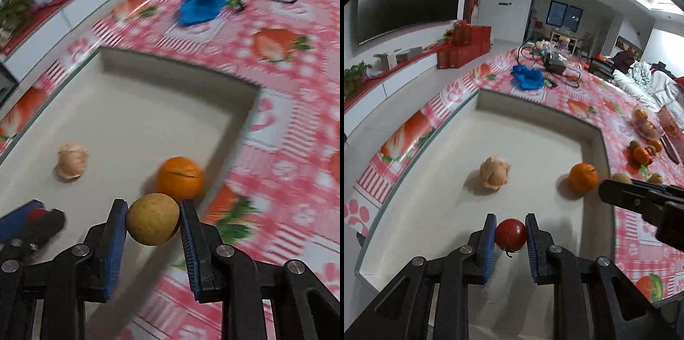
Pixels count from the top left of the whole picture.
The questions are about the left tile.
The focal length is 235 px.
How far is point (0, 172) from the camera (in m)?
0.23
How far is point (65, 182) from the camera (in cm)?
22.2
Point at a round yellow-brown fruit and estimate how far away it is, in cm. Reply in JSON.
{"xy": [153, 219], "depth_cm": 10.3}
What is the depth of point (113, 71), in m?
0.29
